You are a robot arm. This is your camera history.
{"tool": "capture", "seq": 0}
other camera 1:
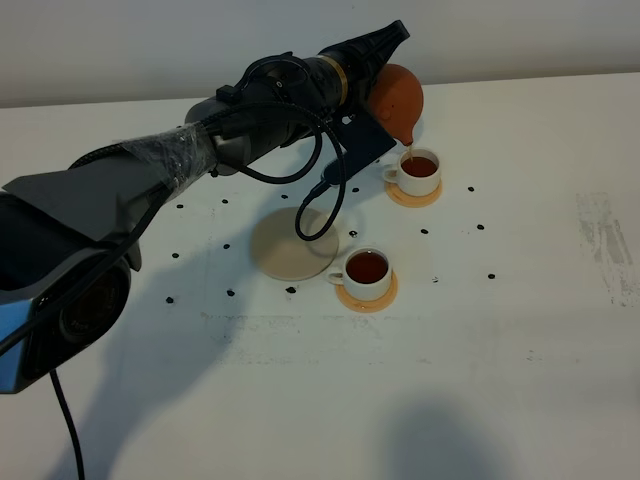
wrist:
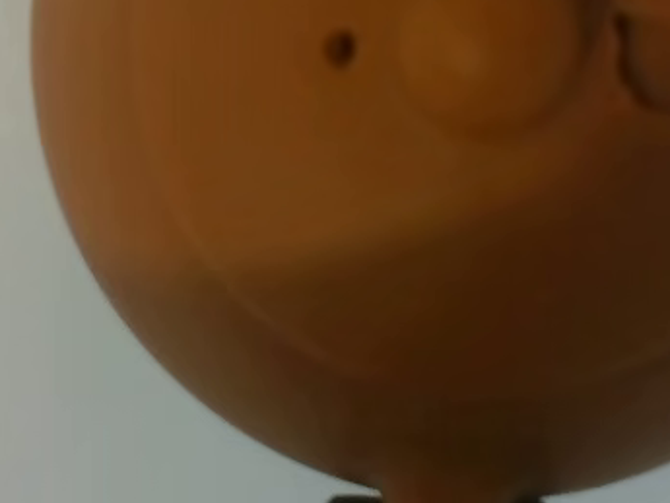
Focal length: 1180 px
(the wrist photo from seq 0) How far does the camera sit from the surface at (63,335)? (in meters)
0.324 m
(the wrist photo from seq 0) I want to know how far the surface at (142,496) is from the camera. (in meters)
0.329 m
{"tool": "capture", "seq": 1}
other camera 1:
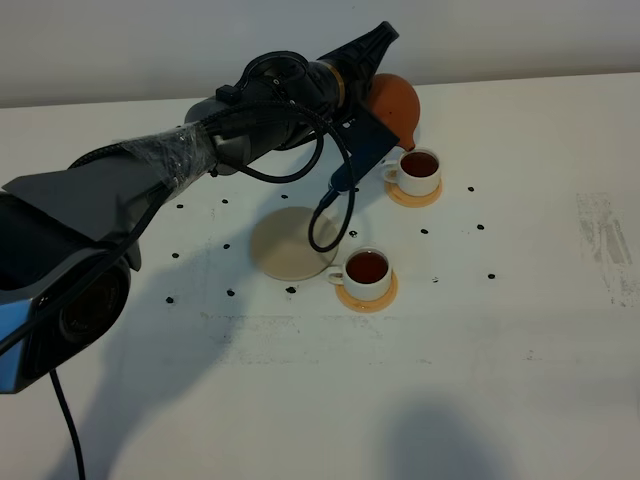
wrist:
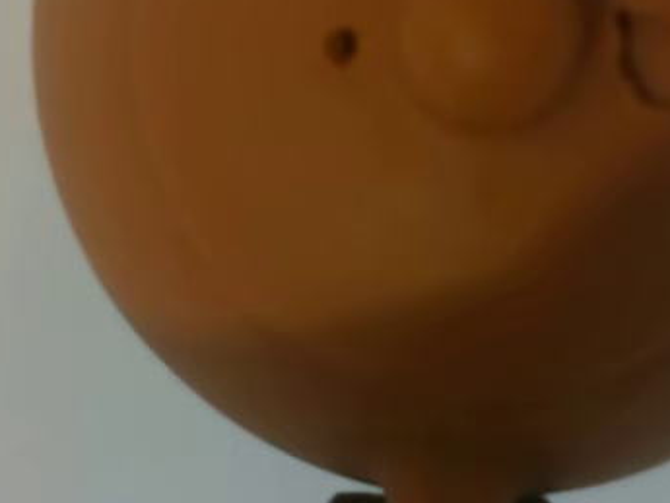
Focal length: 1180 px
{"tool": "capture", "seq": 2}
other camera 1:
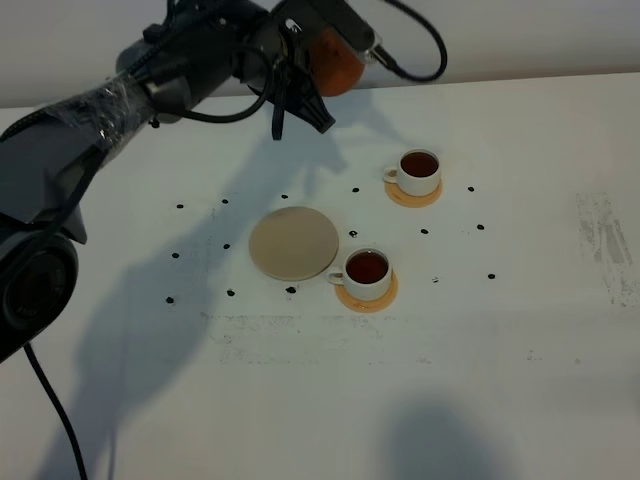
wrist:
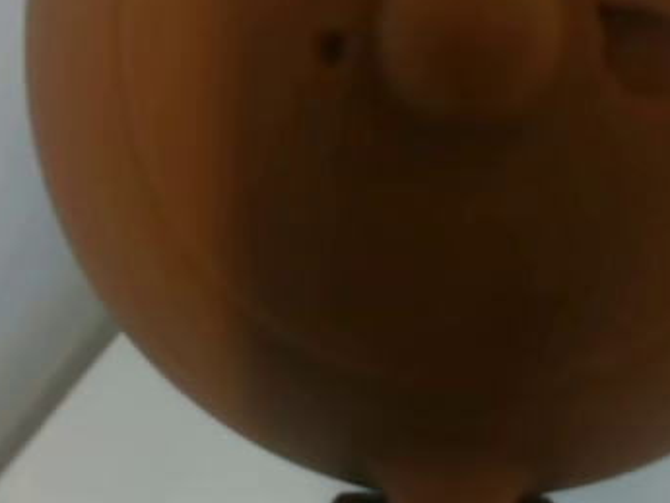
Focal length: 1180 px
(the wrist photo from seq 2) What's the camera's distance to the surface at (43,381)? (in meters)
0.336 m
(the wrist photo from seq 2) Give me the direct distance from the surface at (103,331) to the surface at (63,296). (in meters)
0.017 m
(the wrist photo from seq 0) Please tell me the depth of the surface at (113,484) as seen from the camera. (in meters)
0.328 m
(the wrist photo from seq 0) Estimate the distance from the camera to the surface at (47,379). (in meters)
0.325 m
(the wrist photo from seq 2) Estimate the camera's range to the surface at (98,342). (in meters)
0.330 m
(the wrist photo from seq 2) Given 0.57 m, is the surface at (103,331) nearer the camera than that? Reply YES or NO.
YES
